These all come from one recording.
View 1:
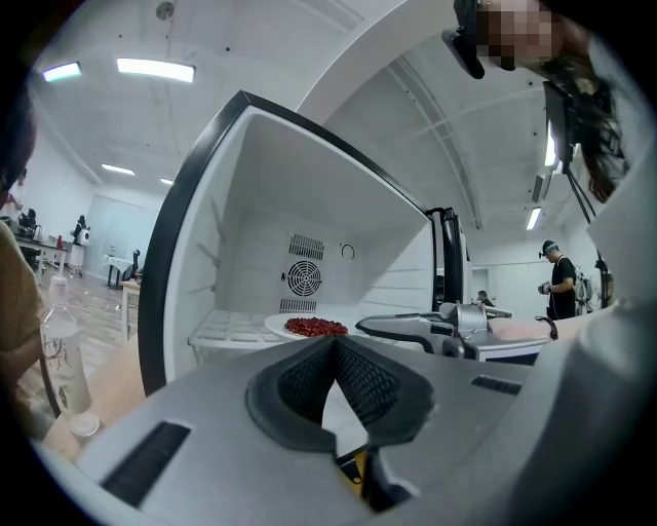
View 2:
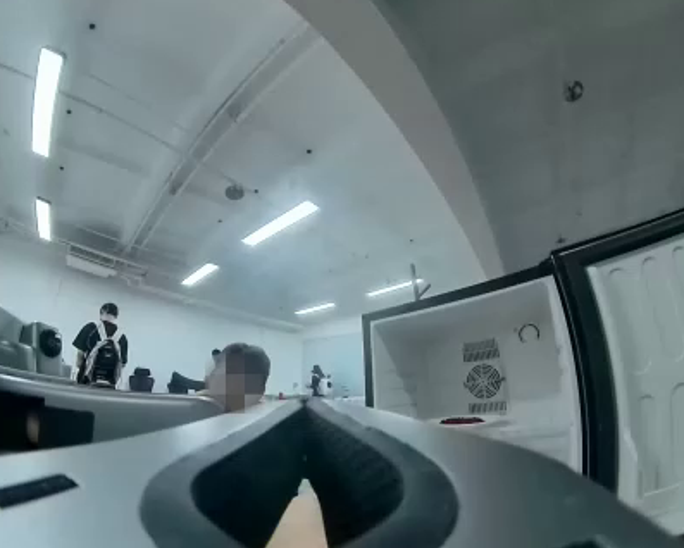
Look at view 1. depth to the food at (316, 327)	185mm
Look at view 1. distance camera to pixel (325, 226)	376mm
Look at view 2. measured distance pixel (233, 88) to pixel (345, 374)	4928mm
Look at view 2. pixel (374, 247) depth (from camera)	4584mm
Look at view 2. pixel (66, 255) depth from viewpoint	3153mm
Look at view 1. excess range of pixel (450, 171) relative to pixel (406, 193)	2074mm
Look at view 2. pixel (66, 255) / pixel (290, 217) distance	4359mm
